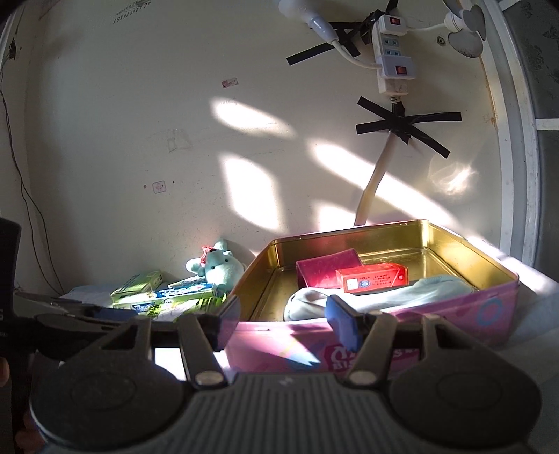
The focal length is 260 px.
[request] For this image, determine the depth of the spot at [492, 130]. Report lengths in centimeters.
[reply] 38.6 centimeters
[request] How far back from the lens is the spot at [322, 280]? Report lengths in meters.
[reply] 0.359 meters
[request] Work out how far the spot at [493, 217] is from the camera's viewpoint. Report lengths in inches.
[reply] 17.4 inches
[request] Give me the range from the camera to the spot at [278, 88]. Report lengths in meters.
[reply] 0.420 meters
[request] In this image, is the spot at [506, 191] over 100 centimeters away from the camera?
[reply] No
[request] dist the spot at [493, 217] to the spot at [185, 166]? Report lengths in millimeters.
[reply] 670 millimeters
